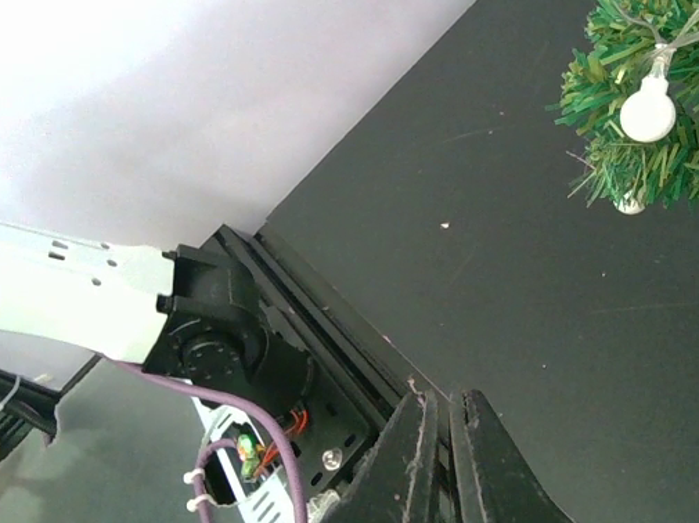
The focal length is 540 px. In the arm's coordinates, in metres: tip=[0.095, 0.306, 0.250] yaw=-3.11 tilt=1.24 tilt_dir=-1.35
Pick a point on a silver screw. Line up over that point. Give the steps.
Silver screw: pixel (332, 457)
Where the gripper would land: below the picture
Gap right in the picture ≈ -0.213 m
Gap up in the picture ≈ 0.100 m
Picture right, in the arm's axes = (cos(yaw), sin(yaw)) = (cos(-3.11), sin(-3.11)) = (-1.000, -0.032)
Picture up, in the arm's axes = (-sin(yaw), cos(yaw)) = (0.032, -1.000)
Move = gap right · picture right + gap up · picture up = -0.213 · (-1.000, -0.032) + 0.100 · (0.032, -1.000) = (0.216, -0.093) m
New position = tip + move = (0.095, 0.306) + (0.216, -0.093) = (0.311, 0.213) m
Distance to move = √(0.216² + (-0.093)²) = 0.235 m
Lined up to begin with (within 0.02 m)? 0.235 ≥ 0.02, so no
